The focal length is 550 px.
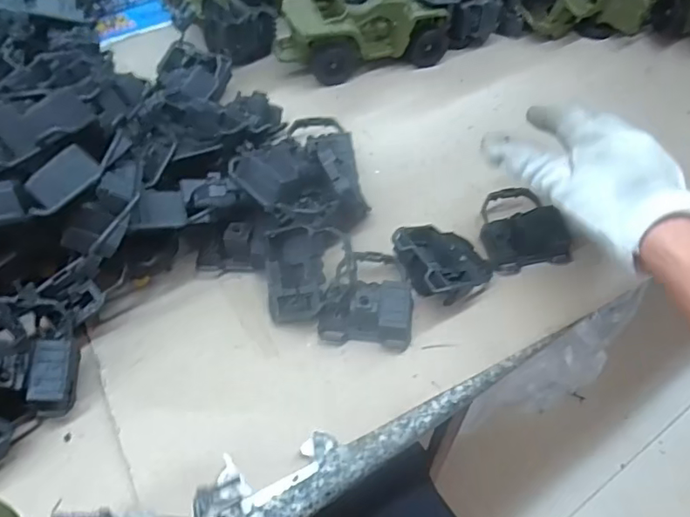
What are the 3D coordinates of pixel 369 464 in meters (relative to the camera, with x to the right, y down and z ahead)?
(0.016, 0.136, 0.358)

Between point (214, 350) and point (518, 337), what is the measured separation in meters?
0.23

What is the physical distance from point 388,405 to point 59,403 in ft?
0.71

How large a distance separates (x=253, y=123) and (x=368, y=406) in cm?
27.1

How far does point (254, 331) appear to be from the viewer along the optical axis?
416 mm

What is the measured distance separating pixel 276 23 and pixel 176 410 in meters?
0.43

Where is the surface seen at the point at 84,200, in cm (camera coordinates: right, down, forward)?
(-16.2, -3.6, 34.7)

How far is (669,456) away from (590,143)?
920mm

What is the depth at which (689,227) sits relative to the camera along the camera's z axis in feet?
1.10

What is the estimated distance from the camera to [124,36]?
0.65m

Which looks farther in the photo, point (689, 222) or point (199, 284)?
point (199, 284)

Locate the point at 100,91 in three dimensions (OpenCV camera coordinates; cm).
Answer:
(-16.9, -11.5, 38.5)

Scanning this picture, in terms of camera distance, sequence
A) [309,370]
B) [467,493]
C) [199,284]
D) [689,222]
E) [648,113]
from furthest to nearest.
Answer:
[467,493]
[648,113]
[199,284]
[309,370]
[689,222]

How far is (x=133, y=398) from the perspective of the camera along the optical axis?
1.237 ft

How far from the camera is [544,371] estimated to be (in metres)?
1.03

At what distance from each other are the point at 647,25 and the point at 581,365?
61.7 cm

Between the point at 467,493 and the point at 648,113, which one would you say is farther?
the point at 467,493

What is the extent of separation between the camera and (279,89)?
1.954ft

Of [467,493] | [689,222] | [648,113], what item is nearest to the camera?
[689,222]

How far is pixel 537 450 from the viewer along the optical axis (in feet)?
3.45

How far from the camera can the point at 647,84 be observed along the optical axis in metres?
0.61

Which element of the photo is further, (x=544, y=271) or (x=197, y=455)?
(x=544, y=271)

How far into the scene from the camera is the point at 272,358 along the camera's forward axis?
0.40m
